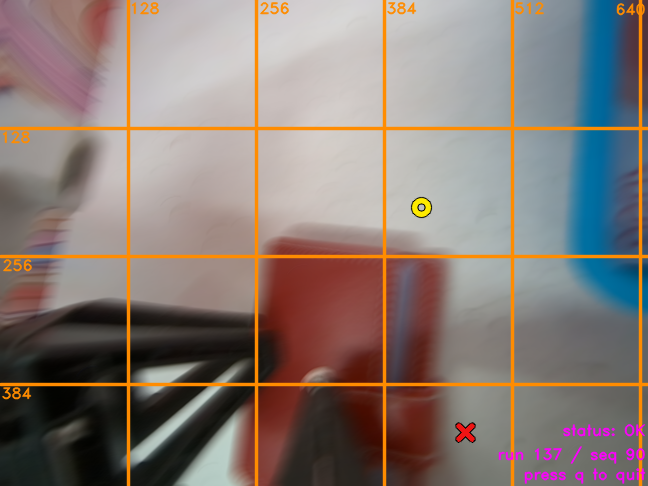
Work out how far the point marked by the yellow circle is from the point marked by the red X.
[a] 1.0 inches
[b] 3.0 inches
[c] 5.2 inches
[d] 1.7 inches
b
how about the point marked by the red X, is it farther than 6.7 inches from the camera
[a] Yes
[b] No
b
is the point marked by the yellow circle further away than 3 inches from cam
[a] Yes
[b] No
a
